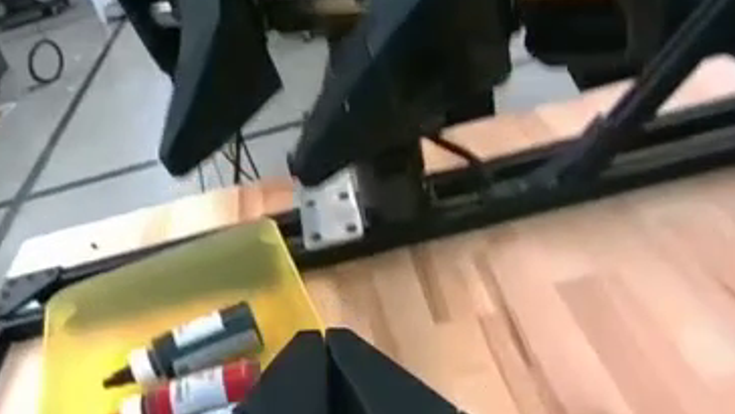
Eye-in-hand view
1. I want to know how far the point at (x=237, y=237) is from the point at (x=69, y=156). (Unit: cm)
Somewhere around 294.4 centimetres.
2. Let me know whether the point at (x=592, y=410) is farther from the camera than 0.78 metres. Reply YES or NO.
NO
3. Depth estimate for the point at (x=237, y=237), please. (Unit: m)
Depth: 0.504 metres.
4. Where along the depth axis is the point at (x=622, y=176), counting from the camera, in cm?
I'd estimate 54.6 centimetres.
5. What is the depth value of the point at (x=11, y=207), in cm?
The depth is 276.6 centimetres.
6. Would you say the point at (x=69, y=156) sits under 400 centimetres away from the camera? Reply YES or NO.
YES
